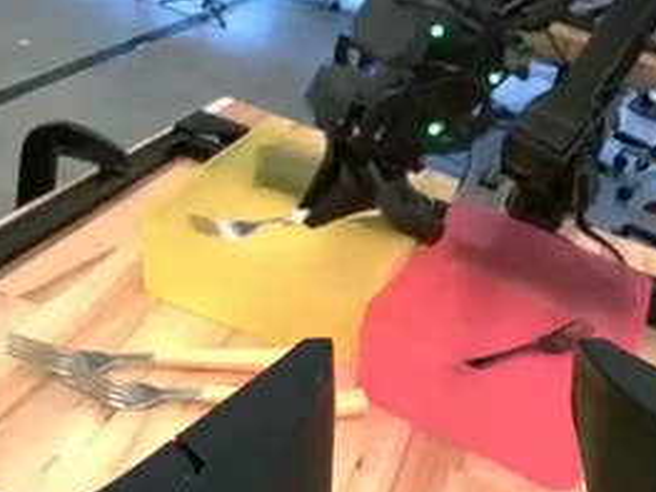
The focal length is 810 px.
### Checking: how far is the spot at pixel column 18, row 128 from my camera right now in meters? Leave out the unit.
2.60

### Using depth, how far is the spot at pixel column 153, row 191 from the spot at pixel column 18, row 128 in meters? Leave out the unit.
2.04

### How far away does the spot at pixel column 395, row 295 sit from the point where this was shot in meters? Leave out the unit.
0.61

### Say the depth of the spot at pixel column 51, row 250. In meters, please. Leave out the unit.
0.64

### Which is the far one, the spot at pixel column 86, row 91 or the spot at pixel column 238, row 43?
spot at pixel column 238, row 43

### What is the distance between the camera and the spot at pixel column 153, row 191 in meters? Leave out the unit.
0.76

